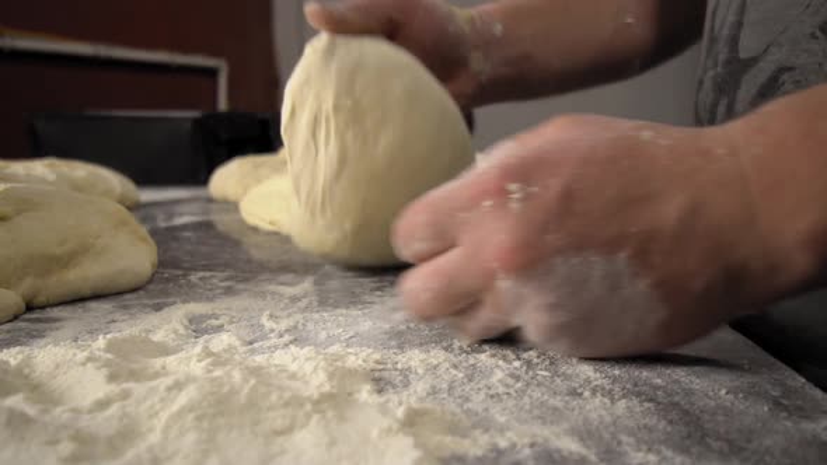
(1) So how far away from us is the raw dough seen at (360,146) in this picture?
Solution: About 68.2 cm.
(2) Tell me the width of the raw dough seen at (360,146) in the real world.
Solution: About 15.0 cm.
